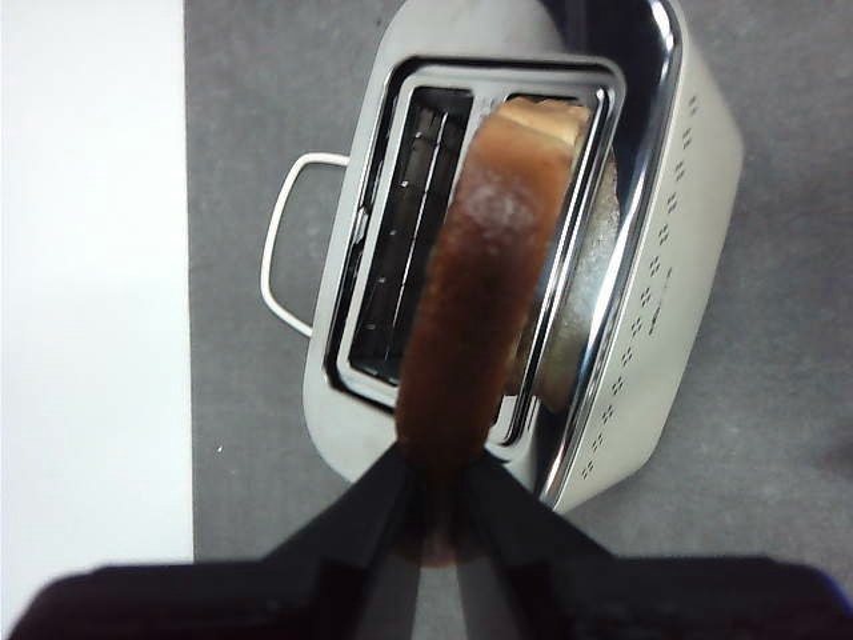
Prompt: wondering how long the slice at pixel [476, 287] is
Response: 6.6 cm

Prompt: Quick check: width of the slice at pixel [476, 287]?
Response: 1.7 cm

